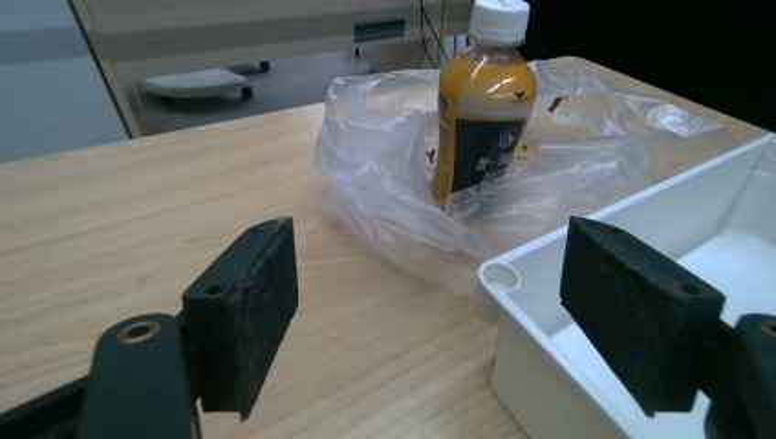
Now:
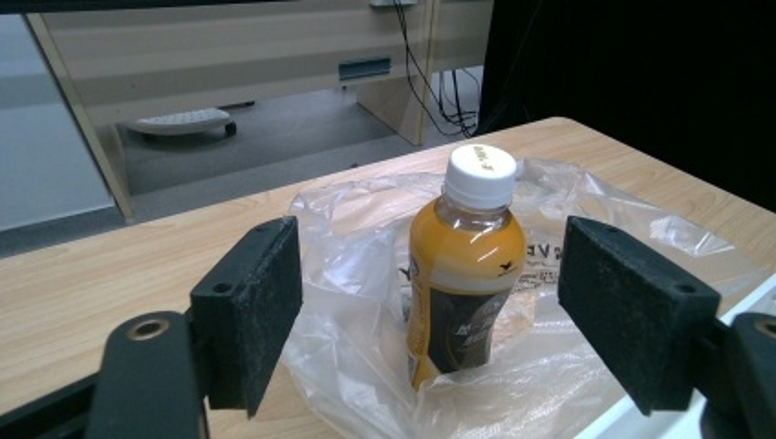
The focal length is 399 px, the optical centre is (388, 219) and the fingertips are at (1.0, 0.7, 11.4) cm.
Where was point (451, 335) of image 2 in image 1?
[471, 170]
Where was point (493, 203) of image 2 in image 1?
[510, 36]
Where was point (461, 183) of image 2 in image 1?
[486, 19]
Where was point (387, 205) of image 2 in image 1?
[412, 102]
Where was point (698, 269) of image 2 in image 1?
[688, 151]
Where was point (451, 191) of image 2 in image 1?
[477, 30]
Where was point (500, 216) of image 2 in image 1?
[515, 50]
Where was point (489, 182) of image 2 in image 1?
[507, 14]
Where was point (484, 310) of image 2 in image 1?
[499, 143]
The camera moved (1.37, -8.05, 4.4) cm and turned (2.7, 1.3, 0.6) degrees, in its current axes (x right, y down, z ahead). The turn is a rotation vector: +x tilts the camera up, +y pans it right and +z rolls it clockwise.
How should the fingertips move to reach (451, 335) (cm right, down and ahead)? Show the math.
In image 1: (471, 170)
Lens distortion: small
Corrected for the turn = (471, 170) rotated by (-2.7, -1.3, -0.6) degrees = (461, 188)
Parallax in y = 188 - 335 = -147 px
Pixels from centre = 188 - 219 = -31 px
Depth = (focal length * move down - pixels from centre * move ahead) / parallax = (399 * (-8.05) - (-31) * 4.4) / (-147) = (-3211.95 - (-136.4)) / (-147) = -3075.55 / (-147) = 20.9 cm
Right of the camera = (x - centre x) * depth / focal length = (451 - 388) * 20.9 / 399 = 3.3 cm
Down from the camera = (y - centre y) * depth / focal length = (335 - 219) * 20.9 / 399 = 6.1 cm
Offset = (right, down, depth) - fingertips = (3.3, 6.1, 20.9) - (1.0, 0.7, 11.4) = (2.3, 5.4, 9.5) cm
Would the fingertips close on that exact spot? no
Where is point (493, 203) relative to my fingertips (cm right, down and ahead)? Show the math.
In image 1: (510, 36)
Lens distortion: small
Corrected for the turn = (510, 36) rotated by (-2.7, -1.3, -0.6) degrees = (496, 58)
Parallax in y = 58 - 203 = -145 px
Pixels from centre = 58 - 219 = -161 px
Depth = (focal length * move down - pixels from centre * move ahead) / parallax = (399 * (-8.05) - (-161) * 4.4) / (-145) = (-3211.95 - (-708.4)) / (-145) = -2503.55 / (-145) = 17.3 cm
Right of the camera = (x - centre x) * depth / focal length = (493 - 388) * 17.3 / 399 = 4.6 cm
Down from the camera = (y - centre y) * depth / focal length = (203 - 219) * 17.3 / 399 = -0.7 cm
Offset = (right, down, depth) - fingertips = (4.6, -0.7, 17.3) - (1.0, 0.7, 11.4) = (3.6, -1.4, 5.9) cm
Would the fingertips close on that exact spot? no
